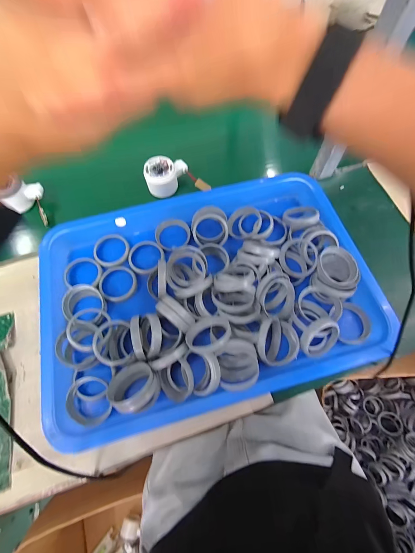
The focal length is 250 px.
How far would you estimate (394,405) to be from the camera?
756mm

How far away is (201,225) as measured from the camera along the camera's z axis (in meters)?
0.44

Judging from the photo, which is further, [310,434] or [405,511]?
[405,511]

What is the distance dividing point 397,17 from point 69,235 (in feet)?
1.59

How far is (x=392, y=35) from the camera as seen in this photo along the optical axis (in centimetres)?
28.6

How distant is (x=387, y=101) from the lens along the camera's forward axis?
0.14m

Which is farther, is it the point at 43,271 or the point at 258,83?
the point at 43,271

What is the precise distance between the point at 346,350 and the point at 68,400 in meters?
0.37

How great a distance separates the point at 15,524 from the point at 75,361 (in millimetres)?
998

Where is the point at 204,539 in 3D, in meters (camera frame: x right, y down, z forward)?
(-0.005, 0.364, 0.351)

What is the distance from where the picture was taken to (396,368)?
70.7 centimetres

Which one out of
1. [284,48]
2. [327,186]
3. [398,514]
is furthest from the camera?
[398,514]

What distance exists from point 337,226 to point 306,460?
37.5 centimetres

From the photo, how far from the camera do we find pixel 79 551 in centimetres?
76.4

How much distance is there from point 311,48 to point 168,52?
3.22 inches

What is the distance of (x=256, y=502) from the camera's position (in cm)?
37.0

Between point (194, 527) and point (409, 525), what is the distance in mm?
702

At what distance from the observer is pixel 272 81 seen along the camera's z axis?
15.4cm

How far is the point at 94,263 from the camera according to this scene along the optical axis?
0.41m

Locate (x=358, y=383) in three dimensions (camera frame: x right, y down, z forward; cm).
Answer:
(48.3, 34.3, 81.1)

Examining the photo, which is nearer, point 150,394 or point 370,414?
point 150,394

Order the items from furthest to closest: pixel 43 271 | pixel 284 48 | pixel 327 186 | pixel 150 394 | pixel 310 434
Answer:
pixel 327 186 → pixel 310 434 → pixel 43 271 → pixel 150 394 → pixel 284 48

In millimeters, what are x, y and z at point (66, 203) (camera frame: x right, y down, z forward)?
(-283, -146, 510)
